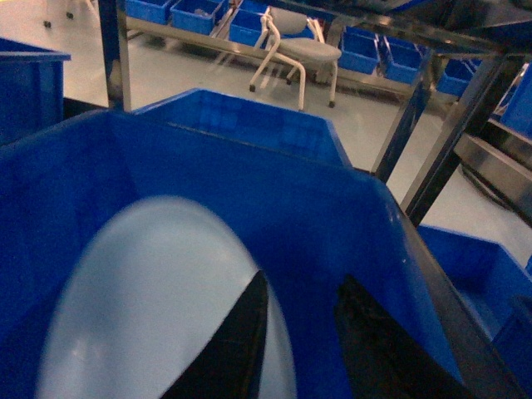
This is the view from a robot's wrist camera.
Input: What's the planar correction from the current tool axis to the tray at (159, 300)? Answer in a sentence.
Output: You'd move 7.5 centimeters left and 7.4 centimeters down.
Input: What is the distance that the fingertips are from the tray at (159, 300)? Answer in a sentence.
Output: The tray at (159, 300) is 12.3 centimeters away.
